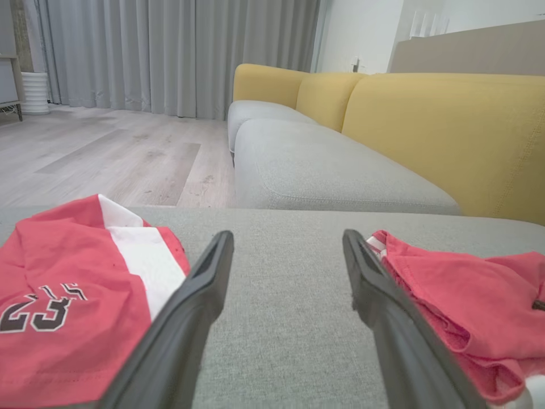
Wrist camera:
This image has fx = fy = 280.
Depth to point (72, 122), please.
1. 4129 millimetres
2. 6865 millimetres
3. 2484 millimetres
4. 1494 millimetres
3
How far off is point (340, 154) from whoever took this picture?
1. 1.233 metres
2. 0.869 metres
2
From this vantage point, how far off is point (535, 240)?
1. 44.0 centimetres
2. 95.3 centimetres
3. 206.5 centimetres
1
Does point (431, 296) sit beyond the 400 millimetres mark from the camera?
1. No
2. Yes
1
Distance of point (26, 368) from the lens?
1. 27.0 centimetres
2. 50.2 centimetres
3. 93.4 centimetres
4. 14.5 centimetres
4
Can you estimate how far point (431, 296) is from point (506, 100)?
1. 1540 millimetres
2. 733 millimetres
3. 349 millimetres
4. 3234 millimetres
2
